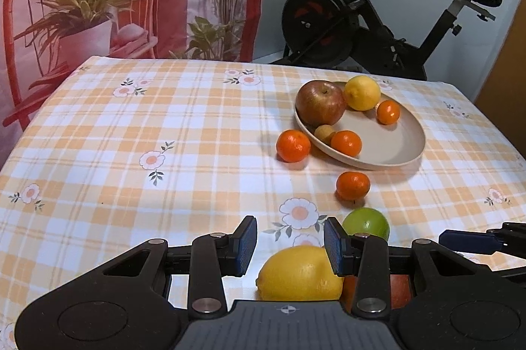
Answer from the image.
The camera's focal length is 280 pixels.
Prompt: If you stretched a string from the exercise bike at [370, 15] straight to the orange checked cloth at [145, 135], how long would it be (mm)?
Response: Roughly 1206 millimeters.

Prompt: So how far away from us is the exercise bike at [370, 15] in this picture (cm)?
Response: Around 116.9 centimeters.

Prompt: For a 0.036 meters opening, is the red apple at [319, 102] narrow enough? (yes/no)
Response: No.

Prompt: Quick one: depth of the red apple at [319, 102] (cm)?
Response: Its depth is about 34.1 centimeters.

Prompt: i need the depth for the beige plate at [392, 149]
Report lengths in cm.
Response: 37.6 centimeters, roughly.

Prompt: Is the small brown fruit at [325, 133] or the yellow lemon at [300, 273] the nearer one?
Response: The yellow lemon.

